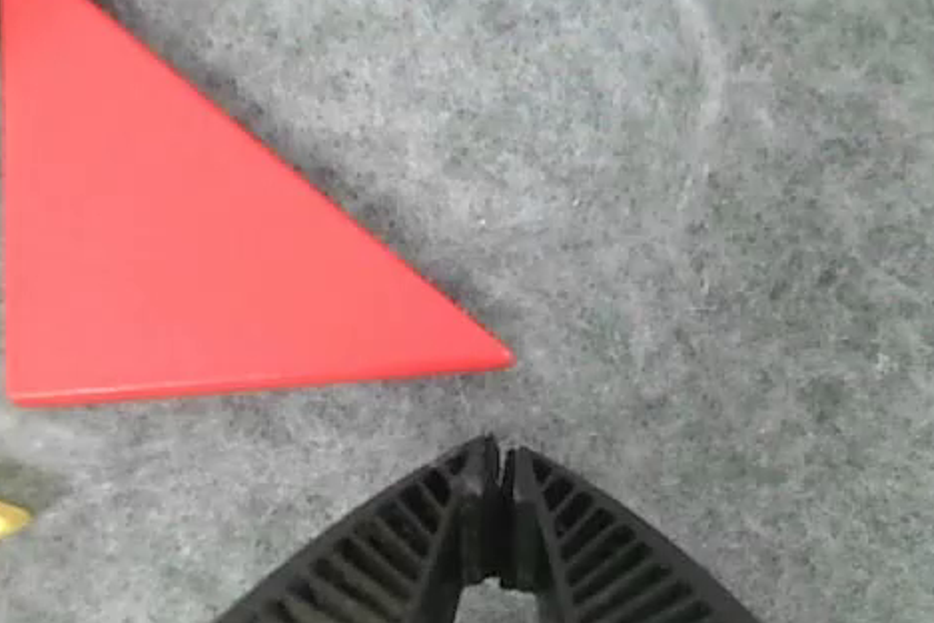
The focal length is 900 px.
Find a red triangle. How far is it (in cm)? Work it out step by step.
Location: (148, 222)
Opposite edges: (56, 407), (269, 150)
Span in pixels = √((269 − 56)² + (407 − 150)²) = 334 px
Real span ≈ 4.5 cm
Depth = focal length × real span / span in pixels = 900 × 4.5 / 334 = 12.1 cm
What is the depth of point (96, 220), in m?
0.124
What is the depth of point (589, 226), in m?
0.142
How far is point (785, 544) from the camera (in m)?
0.141
